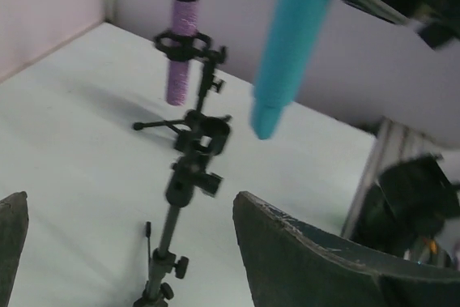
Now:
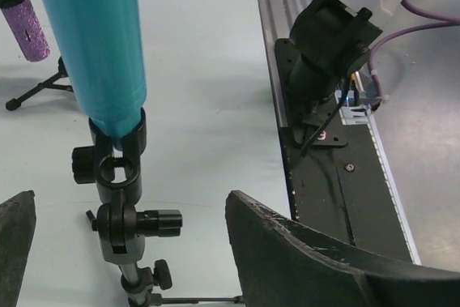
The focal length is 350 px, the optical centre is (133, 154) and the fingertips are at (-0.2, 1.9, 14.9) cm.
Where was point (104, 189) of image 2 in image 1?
[189, 149]
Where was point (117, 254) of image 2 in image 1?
[175, 190]
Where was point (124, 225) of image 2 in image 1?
[188, 172]
